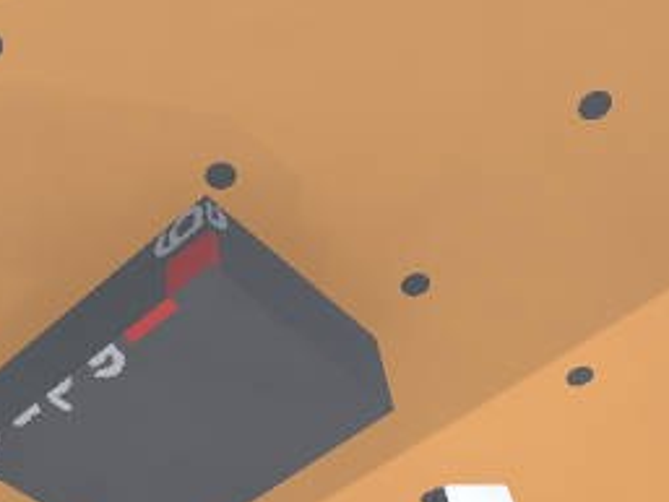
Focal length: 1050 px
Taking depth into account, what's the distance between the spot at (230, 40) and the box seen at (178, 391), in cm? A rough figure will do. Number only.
6
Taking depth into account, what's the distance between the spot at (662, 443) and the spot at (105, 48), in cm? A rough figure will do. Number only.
14
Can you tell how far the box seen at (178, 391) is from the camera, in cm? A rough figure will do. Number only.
17
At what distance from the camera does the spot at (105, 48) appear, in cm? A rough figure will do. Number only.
16
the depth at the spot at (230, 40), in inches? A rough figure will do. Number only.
6
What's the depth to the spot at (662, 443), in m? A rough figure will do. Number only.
0.23
